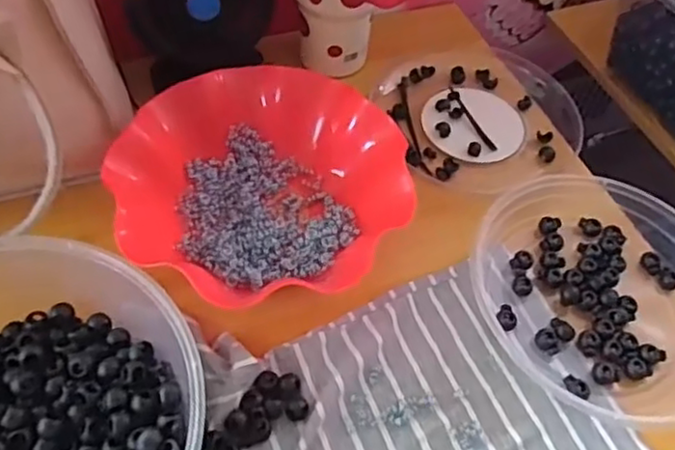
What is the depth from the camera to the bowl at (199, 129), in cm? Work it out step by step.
Edge pixels: (101, 179), (413, 179)
Actual size across the view ~ 25.2 cm
Size in pixels = 413 - 101 = 312 px
Focal length ~ 650 px
Distance = focal length * actual size / size in pixels = 650 * 25.2 / 312 = 52.5 cm
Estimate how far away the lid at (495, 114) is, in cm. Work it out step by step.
Edge pixels: (372, 92), (584, 172)
Actual size across the view ~ 22.4 cm
Size in pixels = sqrt((584 - 372)**2 + (172 - 92)**2) = 227 px
Distance = focal length * actual size / size in pixels = 650 * 22.4 / 227 = 64.1 cm
